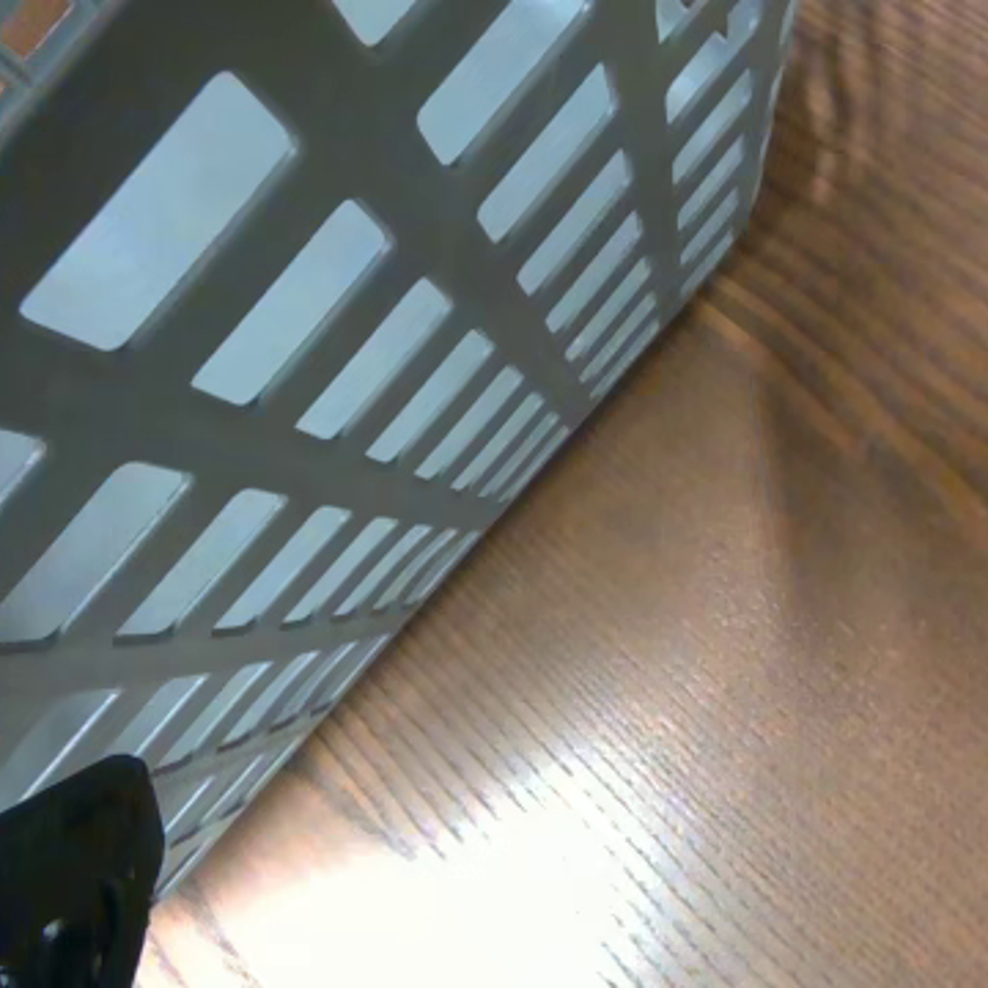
From the jaws, how far left or right is the grey basket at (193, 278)?
=> Left: 35 mm
how far ahead of the gripper tips is the grey basket along its axis
=> Approximately 12 mm
Using the camera on my hand, how far up or down is the grey basket from where I point?
=> Up: 54 mm
